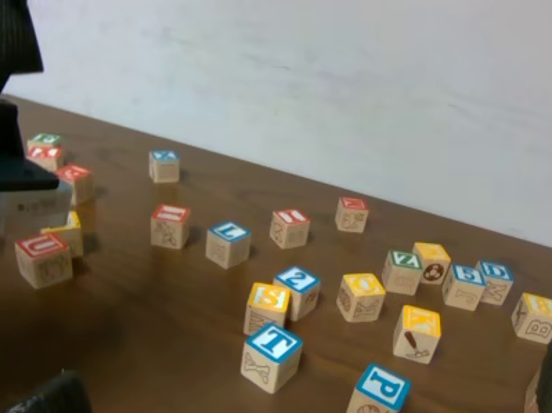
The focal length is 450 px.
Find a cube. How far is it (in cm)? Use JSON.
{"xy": [274, 346], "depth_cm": 30.2}
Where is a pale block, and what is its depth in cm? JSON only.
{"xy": [538, 318], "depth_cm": 40.3}
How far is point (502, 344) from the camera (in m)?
0.399
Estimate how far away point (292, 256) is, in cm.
46.1
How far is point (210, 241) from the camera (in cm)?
41.8
